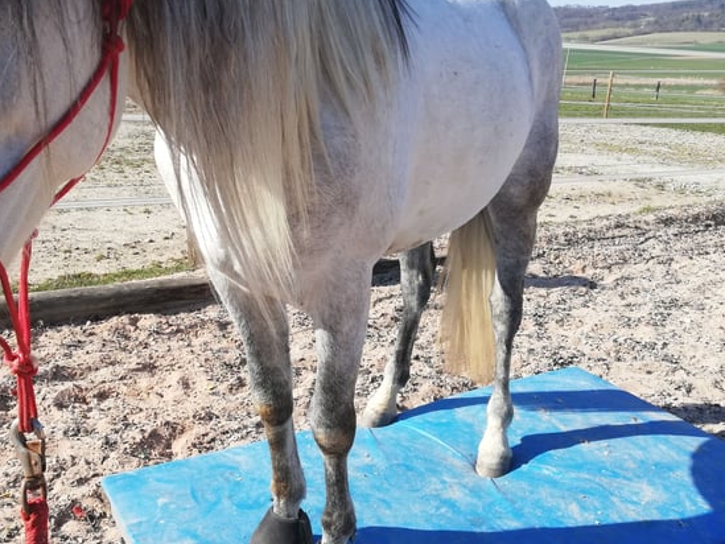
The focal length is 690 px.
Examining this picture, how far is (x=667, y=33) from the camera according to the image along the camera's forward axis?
48459 mm

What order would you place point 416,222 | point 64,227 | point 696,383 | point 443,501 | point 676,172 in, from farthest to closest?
point 676,172 > point 64,227 > point 696,383 > point 443,501 > point 416,222

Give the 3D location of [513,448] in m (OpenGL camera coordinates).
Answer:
(0.61, -0.72, -2.86)

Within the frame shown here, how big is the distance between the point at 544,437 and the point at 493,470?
0.41m

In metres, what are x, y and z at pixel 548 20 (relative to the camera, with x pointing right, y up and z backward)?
(0.70, 0.95, -2.70)

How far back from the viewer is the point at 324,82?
1.43 meters

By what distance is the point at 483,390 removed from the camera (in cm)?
331

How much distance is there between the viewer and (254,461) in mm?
2621

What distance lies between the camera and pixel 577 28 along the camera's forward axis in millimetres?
59501

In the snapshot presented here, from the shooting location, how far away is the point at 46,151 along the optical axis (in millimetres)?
1002

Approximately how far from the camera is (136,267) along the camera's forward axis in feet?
15.8

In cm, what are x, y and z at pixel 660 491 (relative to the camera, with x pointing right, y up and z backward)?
(109, -81, -260)

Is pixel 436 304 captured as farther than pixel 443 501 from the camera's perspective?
Yes

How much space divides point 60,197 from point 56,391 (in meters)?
2.13

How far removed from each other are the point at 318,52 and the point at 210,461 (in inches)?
69.4

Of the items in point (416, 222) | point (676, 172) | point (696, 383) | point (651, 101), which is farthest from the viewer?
point (651, 101)

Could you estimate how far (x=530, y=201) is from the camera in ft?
9.02

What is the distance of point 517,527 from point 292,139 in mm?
1645

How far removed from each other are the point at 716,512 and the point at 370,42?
6.74 feet

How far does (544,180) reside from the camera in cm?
276

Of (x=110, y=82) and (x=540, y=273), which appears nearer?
(x=110, y=82)

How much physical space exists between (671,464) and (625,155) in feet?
31.9

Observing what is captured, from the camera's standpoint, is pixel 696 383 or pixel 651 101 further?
pixel 651 101
